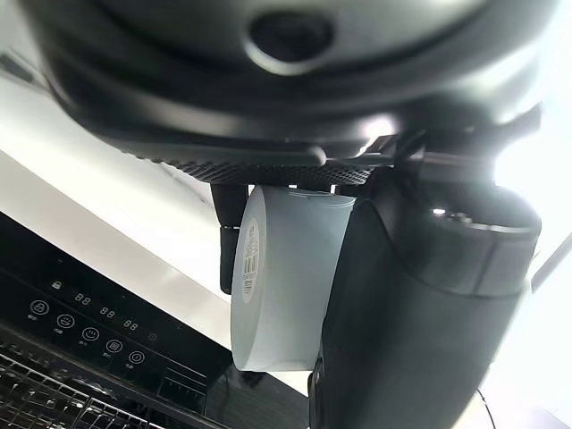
> In terms of depth, which comes first from the camera: point <381, 247> or point <37, 315>?
A. point <37, 315>
B. point <381, 247>
B
> How far off is point <389, 380> from whoever took this picture?
A. 0.112 metres
B. 0.063 metres
B
> Depth-wise, which is further back, point <484, 181> or point <131, 365>?
A. point <484, 181>
B. point <131, 365>
B
> What depth would a depth sensor at the camera report for point <69, 360>?
A. 0.280 metres
B. 0.157 metres
A
> How far does point <79, 305> lie from the point of view of this shot?
A. 0.172 metres
B. 0.109 metres
C. 0.270 metres
D. 0.070 metres
C
